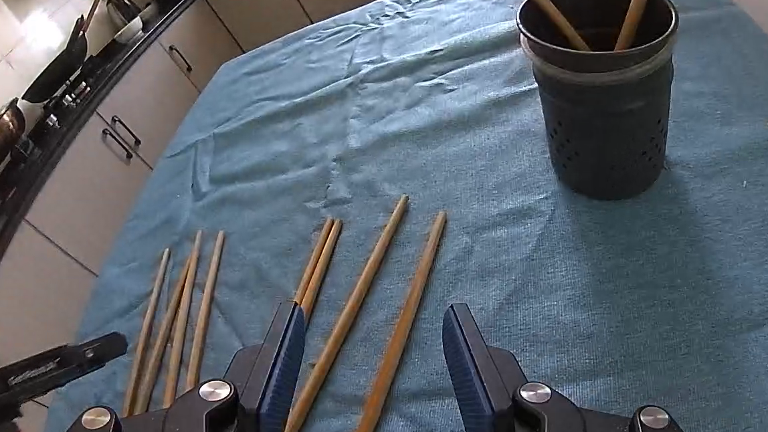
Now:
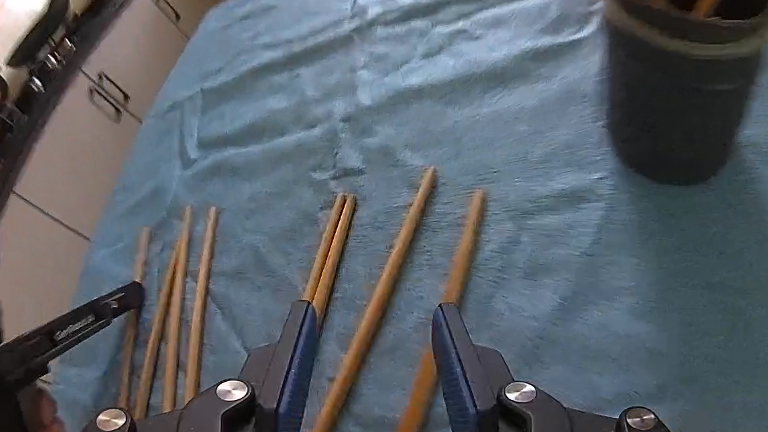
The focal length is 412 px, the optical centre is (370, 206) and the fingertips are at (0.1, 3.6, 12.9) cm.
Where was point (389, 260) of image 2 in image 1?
[365, 268]
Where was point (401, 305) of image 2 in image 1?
[374, 304]
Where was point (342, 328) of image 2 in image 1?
[325, 325]
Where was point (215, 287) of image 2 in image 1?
[220, 296]
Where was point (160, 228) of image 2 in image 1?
[174, 248]
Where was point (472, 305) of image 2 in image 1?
[431, 302]
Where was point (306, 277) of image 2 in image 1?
[297, 285]
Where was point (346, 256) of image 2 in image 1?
[332, 267]
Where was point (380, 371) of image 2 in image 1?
[354, 357]
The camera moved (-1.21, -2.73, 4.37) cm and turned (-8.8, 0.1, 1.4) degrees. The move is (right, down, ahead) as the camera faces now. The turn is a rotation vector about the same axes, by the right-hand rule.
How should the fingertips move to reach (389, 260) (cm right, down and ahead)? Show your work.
Match in image 1: (365, 268)
Lens distortion: small
With the camera's turn undone = (365, 268) rotated by (8.8, -0.1, -1.4) degrees = (365, 204)
Shift in y = 204 − 260 = -56 px
Pixels from centre = 204 − 206 = -2 px
Depth = (focal length × move down − pixels from centre × move ahead) ÷ shift = (412 × (-2.73) − (-2) × 4.37) ÷ (-56) = (-1124.76 − (-8.74)) ÷ (-56) = -1116.02 ÷ (-56) = 19.9 cm
Right of the camera = (x − centre x) × depth ÷ focal length = (389 − 370) × 19.9 ÷ 412 = 0.9 cm
Down from the camera = (y − centre y) × depth ÷ focal length = (260 − 206) × 19.9 ÷ 412 = 2.6 cm
Offset = (right, down, depth) − fingertips = (0.9, 2.6, 19.9) − (0.1, 3.6, 12.9) = (0.8, -1.0, 7.0) cm
If I closed now, would that point be between the fingertips? no
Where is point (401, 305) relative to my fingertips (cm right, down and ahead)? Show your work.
Match in image 1: (374, 304)
Lens distortion: small
With the camera's turn undone = (374, 304) rotated by (8.8, -0.1, -1.4) degrees = (375, 239)
Shift in y = 239 − 305 = -66 px
Pixels from centre = 239 − 206 = 33 px
Depth = (focal length × move down − pixels from centre × move ahead) ÷ shift = (412 × (-2.73) − 33 × 4.37) ÷ (-66) = (-1124.76 − 144.21) ÷ (-66) = -1268.97 ÷ (-66) = 19.2 cm
Right of the camera = (x − centre x) × depth ÷ focal length = (401 − 370) × 19.2 ÷ 412 = 1.4 cm
Down from the camera = (y − centre y) × depth ÷ focal length = (305 − 206) × 19.2 ÷ 412 = 4.6 cm
Offset = (right, down, depth) − fingertips = (1.4, 4.6, 19.2) − (0.1, 3.6, 12.9) = (1.3, 1.0, 6.3) cm
If I closed now, would that point be between the fingertips? no
